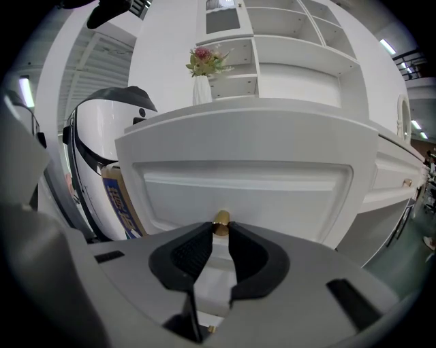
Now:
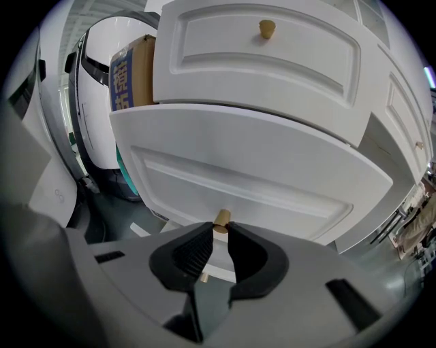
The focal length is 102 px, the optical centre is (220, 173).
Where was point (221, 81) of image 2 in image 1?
hidden
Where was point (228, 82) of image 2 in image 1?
hidden
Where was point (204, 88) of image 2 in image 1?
hidden
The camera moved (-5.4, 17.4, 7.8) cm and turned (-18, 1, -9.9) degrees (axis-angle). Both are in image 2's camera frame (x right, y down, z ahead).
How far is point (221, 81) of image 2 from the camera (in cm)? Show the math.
In image 1: hidden, so can't triangulate
Estimated depth ~ 11.4 cm
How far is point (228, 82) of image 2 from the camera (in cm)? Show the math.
In image 1: hidden, so can't triangulate
Estimated depth ~ 11.2 cm
